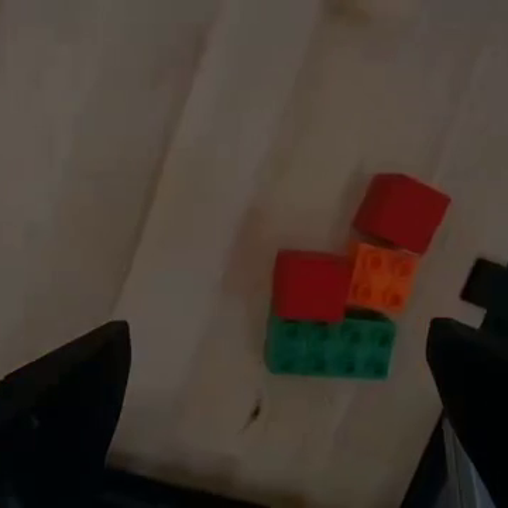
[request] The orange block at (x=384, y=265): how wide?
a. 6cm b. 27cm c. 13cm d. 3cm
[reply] d.
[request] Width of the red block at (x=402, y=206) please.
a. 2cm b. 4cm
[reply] b.
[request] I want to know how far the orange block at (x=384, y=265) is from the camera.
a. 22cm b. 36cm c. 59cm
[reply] a.
